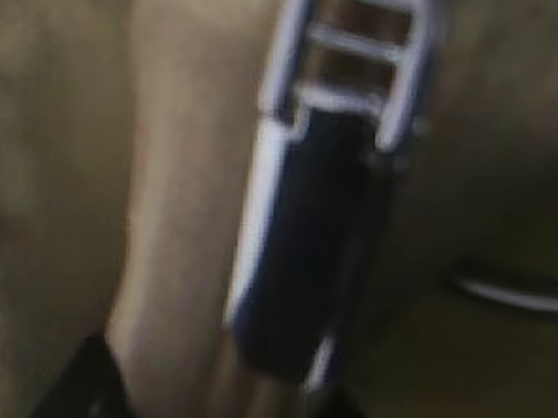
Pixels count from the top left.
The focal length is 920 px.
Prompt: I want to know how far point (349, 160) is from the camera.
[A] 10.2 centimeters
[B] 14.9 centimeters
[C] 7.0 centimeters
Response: C

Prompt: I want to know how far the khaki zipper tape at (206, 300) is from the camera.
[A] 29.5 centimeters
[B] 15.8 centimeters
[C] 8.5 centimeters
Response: C

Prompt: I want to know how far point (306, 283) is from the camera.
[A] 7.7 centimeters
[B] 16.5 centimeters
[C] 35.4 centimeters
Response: A

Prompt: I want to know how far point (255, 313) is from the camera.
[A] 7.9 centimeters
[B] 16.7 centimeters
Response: A

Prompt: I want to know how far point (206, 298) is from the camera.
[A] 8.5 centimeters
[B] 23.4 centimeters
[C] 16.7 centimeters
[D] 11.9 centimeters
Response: A

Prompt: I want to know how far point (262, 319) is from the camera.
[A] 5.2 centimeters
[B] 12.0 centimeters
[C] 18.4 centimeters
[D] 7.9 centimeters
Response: D

